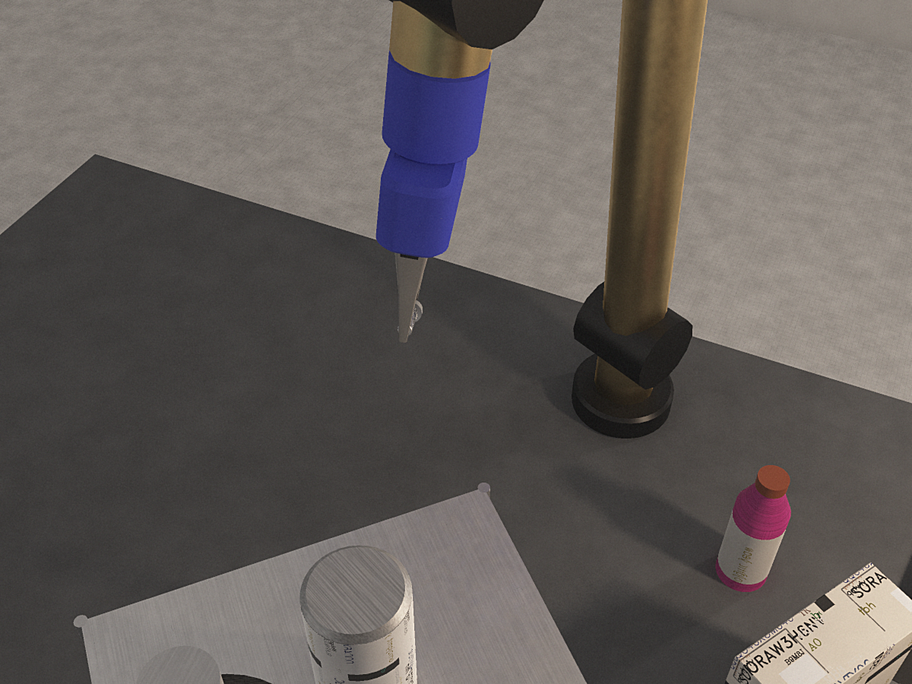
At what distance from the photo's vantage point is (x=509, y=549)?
785 millimetres

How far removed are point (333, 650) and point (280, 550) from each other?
21.15 inches

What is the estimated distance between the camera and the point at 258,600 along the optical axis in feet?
2.48

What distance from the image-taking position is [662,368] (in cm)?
118.3

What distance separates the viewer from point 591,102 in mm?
3218

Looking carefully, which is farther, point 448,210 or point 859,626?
point 859,626

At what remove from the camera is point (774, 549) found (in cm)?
105.1

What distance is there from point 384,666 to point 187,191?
108.3cm

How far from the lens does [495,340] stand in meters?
1.35

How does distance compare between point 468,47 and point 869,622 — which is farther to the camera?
point 869,622

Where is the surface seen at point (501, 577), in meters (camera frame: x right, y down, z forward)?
(0.033, 0.170, 0.769)

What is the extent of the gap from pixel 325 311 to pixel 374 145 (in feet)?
5.75

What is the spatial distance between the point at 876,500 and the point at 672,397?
0.815 ft

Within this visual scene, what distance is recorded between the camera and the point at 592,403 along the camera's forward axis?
123.4 centimetres

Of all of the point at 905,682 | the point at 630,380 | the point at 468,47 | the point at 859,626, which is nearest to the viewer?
the point at 468,47

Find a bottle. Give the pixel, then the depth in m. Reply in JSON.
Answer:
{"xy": [755, 531], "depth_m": 1.026}

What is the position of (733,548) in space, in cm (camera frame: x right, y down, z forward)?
(27.7, 20.6, 106.4)

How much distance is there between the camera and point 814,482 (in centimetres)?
119.8
